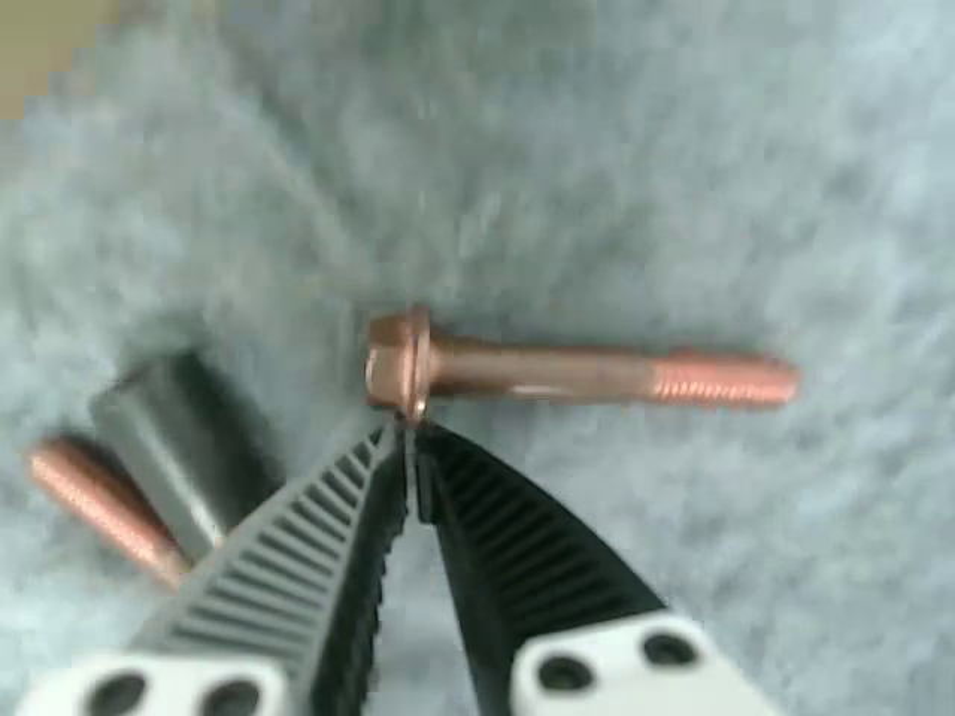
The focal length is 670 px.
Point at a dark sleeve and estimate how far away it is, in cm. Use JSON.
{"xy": [175, 446], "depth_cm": 11.1}
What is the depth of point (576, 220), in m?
0.104
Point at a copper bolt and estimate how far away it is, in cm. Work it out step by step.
Pixel: (582, 375)
Opposite edges: (366, 363), (790, 363)
Apparent span = 790 - 366 = 424 px
Actual span ~ 7.0 cm
Distance = focal length * actual span / apparent span = 670 * 7.0 / 424 = 11.1 cm
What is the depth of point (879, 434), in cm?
11.7
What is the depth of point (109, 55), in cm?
9.9
